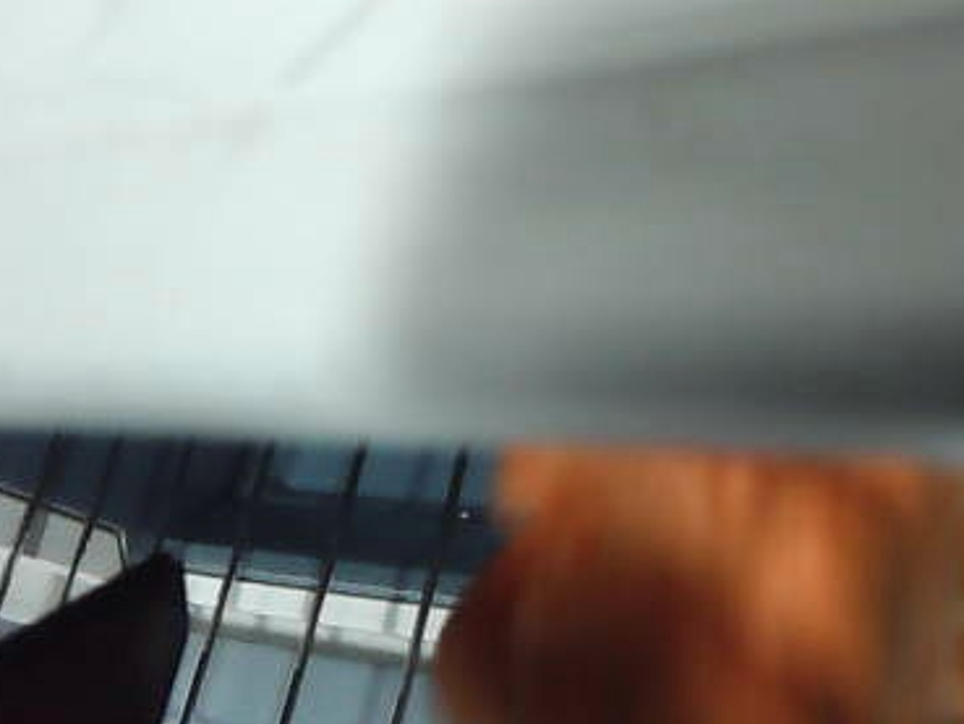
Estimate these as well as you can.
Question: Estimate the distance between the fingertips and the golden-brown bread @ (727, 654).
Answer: 2 cm

